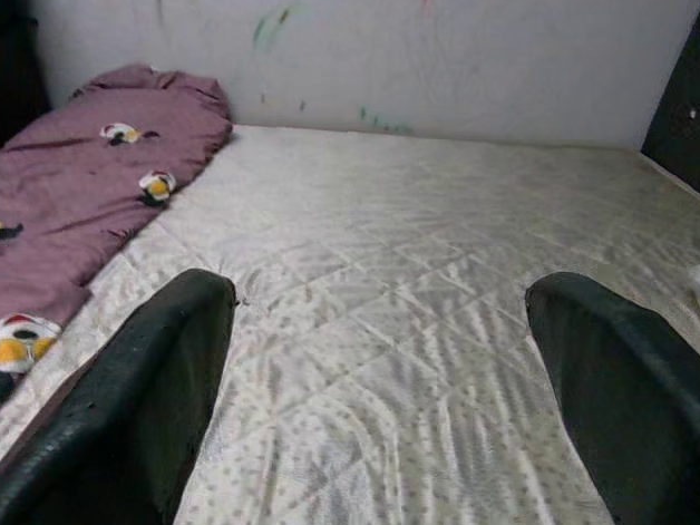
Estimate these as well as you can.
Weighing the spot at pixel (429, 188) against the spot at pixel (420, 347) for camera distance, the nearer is the spot at pixel (420, 347).
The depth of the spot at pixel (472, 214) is 96 cm.
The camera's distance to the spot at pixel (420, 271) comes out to 77 cm.
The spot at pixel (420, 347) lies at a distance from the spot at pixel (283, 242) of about 34 cm.
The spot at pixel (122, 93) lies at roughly 124 cm from the camera.
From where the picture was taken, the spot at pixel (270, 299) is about 69 cm away.
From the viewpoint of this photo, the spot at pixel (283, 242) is 83 cm away.
